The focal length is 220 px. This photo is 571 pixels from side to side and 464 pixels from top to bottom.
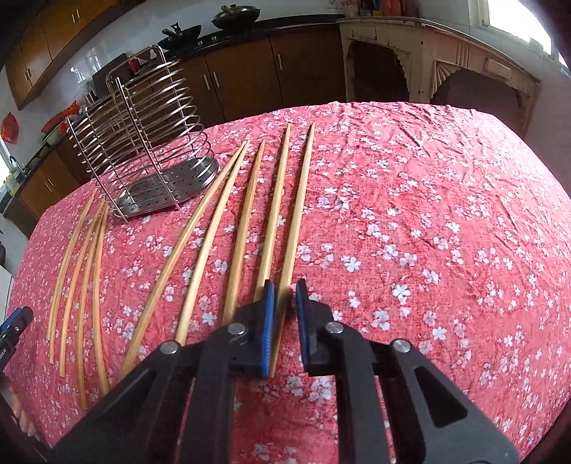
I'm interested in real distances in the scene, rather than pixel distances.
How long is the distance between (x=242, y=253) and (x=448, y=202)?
17.6 cm

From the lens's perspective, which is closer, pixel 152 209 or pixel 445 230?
pixel 445 230

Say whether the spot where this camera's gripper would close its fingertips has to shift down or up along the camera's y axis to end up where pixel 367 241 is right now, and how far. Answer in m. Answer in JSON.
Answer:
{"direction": "up", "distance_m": 0.031}

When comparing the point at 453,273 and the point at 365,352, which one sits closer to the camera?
the point at 365,352

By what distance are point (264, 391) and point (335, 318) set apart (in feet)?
0.190

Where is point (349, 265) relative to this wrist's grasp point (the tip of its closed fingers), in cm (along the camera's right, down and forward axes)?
(4.0, -1.6, 0.5)

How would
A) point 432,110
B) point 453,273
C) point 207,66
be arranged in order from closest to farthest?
point 453,273 < point 432,110 < point 207,66

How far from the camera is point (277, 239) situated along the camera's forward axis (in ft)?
0.510

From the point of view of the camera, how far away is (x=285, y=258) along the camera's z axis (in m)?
0.142

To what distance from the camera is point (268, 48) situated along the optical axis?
88.8 centimetres

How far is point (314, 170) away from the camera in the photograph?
19.6cm

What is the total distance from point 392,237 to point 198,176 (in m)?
0.189

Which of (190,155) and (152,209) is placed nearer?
(152,209)

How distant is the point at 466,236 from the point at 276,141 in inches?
8.52

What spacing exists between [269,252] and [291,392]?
8.9cm

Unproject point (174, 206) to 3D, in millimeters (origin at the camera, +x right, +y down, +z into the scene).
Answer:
(-109, -26, 198)

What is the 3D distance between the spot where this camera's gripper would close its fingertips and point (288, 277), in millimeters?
10

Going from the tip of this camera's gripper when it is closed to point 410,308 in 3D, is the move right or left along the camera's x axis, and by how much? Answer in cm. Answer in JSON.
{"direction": "right", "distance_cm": 7.4}

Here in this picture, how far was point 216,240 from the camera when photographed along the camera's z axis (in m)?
0.163

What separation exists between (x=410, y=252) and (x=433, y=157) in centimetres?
13.7

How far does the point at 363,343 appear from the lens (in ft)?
0.223

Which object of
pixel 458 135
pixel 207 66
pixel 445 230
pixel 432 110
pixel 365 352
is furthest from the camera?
pixel 207 66

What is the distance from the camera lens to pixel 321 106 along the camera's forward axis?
0.290m

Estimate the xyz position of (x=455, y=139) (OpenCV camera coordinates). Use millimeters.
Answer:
(233, -128, 211)

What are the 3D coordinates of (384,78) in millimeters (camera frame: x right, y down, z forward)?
(545, -843, 887)

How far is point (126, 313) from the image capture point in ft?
0.440

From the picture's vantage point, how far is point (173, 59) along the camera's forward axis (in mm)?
855
